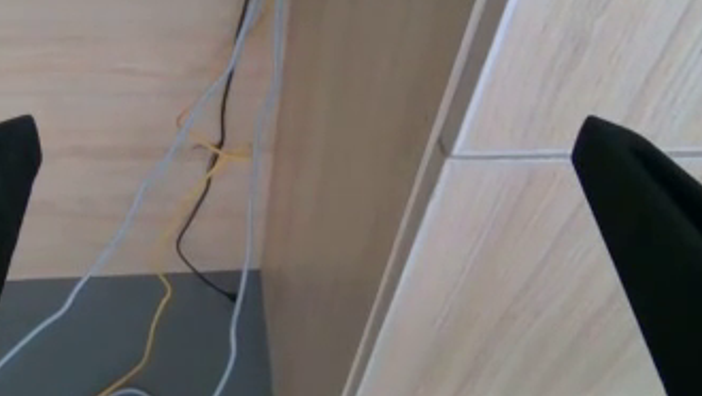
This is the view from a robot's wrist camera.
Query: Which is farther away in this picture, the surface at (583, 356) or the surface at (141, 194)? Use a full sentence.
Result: Of the surface at (583, 356) and the surface at (141, 194), the one farther from the camera is the surface at (141, 194).
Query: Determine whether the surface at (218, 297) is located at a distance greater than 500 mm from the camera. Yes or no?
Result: Yes
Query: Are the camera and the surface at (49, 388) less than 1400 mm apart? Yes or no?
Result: Yes
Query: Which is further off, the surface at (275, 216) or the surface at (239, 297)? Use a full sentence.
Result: Between the surface at (275, 216) and the surface at (239, 297), the one lying at greater depth is the surface at (239, 297).
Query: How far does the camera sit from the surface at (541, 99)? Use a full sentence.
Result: The z-distance from the camera to the surface at (541, 99) is 396 mm.
